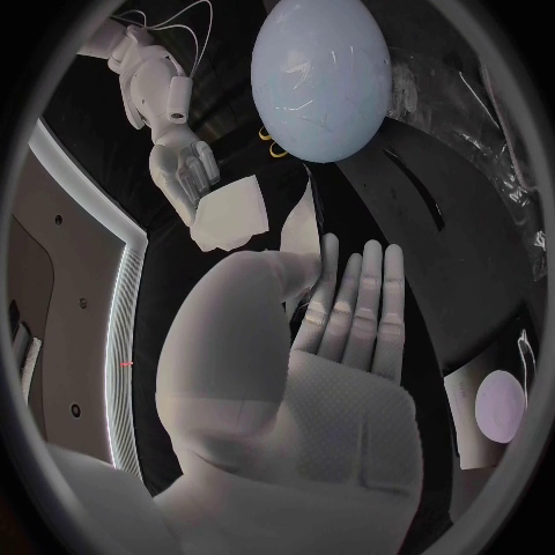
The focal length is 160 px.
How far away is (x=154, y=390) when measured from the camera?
0.738 m

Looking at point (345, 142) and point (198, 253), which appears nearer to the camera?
point (345, 142)

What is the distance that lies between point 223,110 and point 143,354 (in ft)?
4.941

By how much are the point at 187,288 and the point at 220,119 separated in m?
0.965

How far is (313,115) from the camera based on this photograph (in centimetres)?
12.8

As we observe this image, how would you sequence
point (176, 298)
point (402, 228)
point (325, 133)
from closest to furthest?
point (325, 133)
point (402, 228)
point (176, 298)

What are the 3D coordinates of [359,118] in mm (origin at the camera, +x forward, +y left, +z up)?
(120, -83, 133)

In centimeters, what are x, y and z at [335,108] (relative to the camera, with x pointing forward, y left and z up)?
(11.4, -5.5, 13.3)

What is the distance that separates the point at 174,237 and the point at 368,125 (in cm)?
135.0

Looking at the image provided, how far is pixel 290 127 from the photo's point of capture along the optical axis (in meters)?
0.151

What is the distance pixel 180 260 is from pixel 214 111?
88.0cm

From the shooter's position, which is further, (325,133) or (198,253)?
(198,253)

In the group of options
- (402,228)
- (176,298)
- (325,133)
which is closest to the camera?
(325,133)

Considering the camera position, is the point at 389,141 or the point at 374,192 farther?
the point at 374,192

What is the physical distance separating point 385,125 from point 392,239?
0.185m

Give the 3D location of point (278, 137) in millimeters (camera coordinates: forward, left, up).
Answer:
(174, 2, 147)

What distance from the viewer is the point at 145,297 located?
3.293 feet

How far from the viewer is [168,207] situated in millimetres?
1167

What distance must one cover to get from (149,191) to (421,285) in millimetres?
1692

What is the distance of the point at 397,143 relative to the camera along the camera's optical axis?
0.519 ft

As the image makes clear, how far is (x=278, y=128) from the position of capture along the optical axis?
161mm

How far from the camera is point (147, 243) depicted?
4.002 ft

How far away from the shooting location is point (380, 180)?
243 mm
